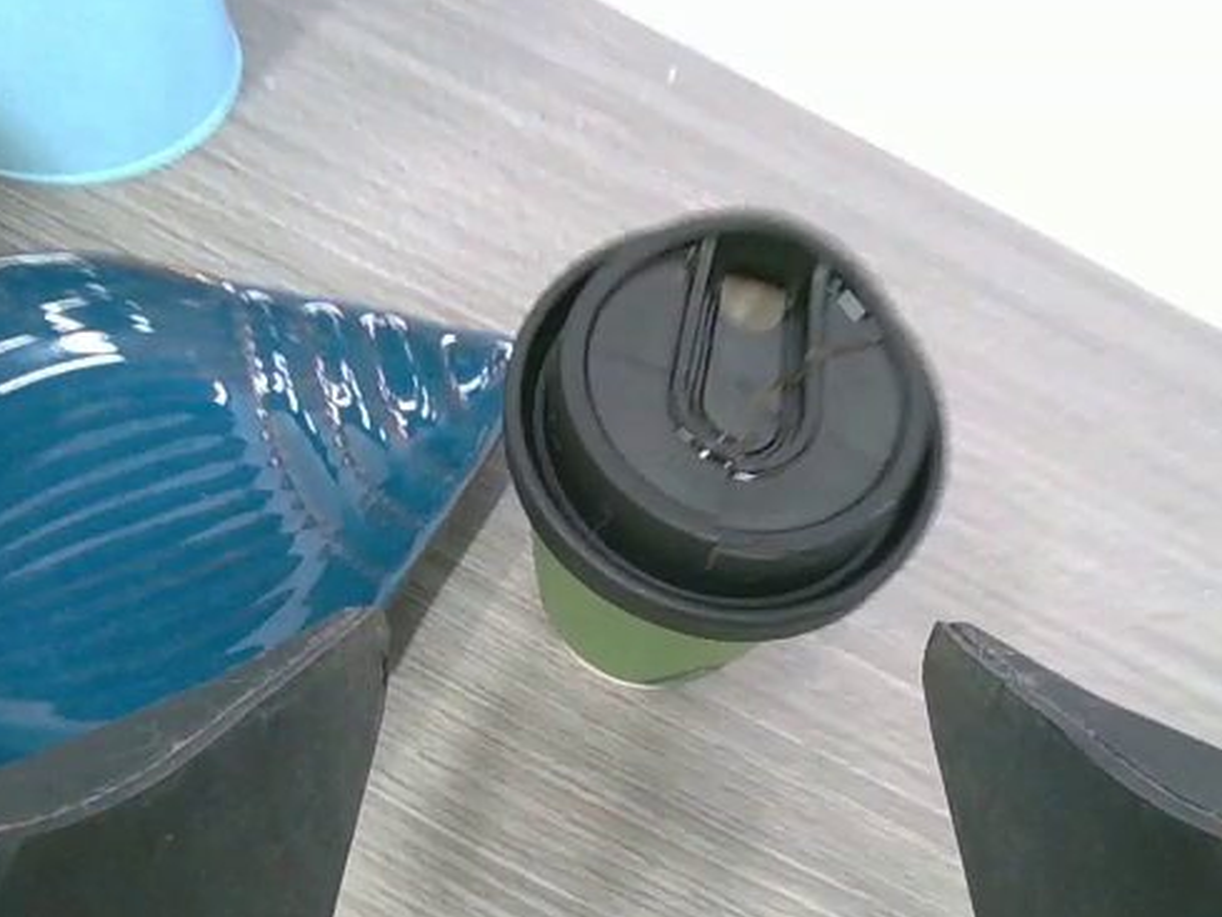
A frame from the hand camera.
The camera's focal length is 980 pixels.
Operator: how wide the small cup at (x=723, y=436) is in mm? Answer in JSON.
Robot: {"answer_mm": 82}
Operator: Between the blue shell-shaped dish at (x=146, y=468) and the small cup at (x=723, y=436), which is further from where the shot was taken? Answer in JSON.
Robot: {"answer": "blue shell-shaped dish"}
